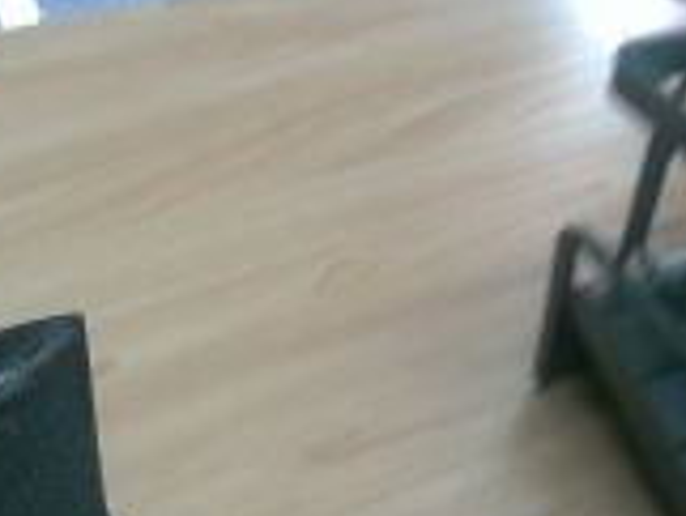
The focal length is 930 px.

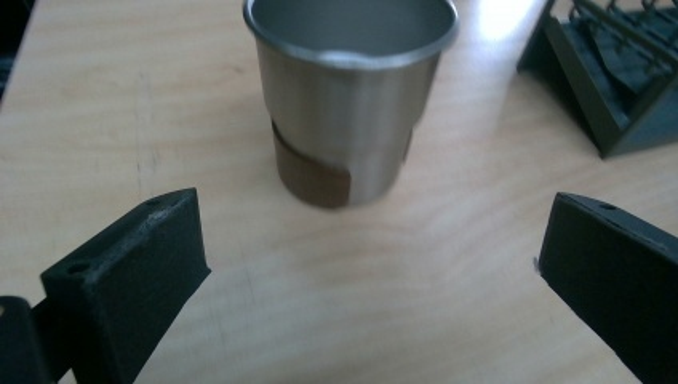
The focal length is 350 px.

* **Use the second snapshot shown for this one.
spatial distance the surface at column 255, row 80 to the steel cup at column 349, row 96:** 140 millimeters.
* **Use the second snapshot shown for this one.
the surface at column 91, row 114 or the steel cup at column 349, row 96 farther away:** The surface at column 91, row 114.
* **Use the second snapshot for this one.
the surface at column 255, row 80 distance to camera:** 237 millimeters.
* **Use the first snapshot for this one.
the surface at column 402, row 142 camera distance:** 337 millimeters.
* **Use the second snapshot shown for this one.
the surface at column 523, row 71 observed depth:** 257 millimeters.
